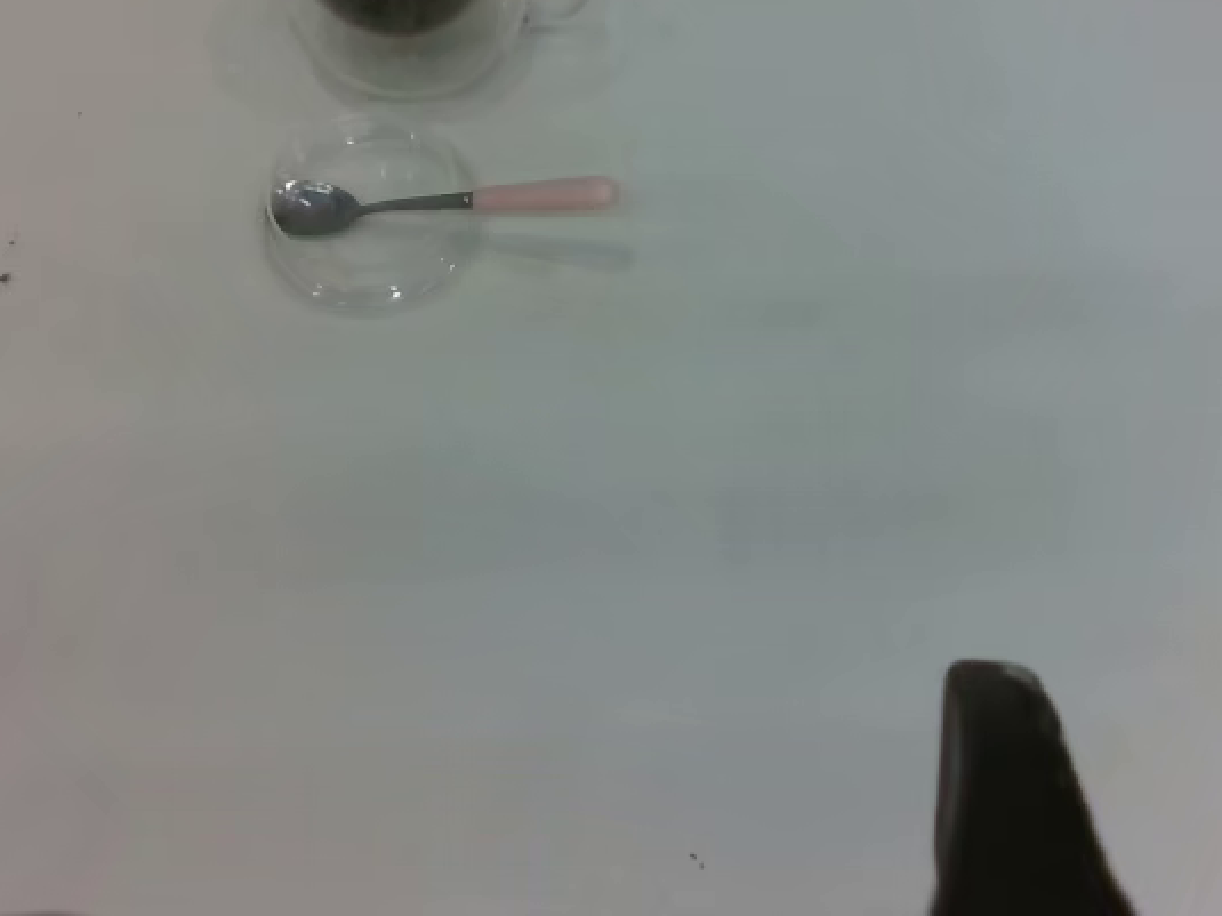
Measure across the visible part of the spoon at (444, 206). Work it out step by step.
Real span: about 13.5 cm
Edges: (270, 209), (610, 204)
Apparent span = sqrt((610 - 270)^2 + (209 - 204)^2) = 340 px
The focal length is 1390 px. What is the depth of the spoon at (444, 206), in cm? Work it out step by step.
Depth = focal length * real span / apparent span = 1390 * 13.5 / 340 = 55.2 cm
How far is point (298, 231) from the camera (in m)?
0.553
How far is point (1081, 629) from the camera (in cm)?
47.9
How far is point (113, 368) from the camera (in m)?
0.525
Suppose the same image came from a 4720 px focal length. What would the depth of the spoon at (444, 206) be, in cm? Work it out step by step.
Depth = focal length * real span / apparent span = 4720 * 13.5 / 340 = 187.4 cm
